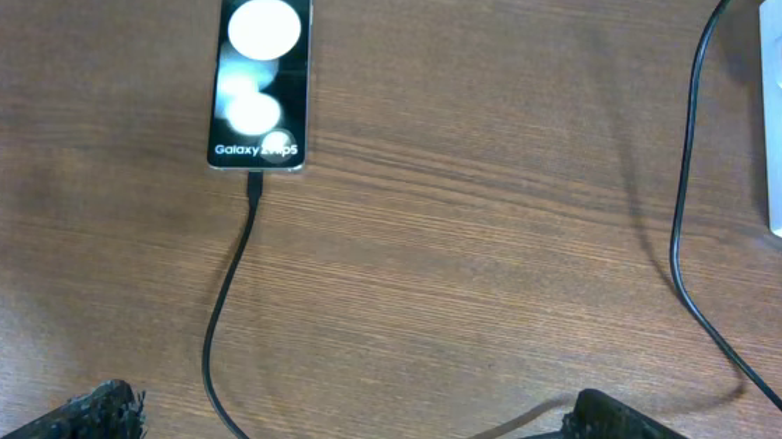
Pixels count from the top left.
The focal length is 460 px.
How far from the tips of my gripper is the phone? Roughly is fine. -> The separation between the fingertips and the phone measures 296 mm.
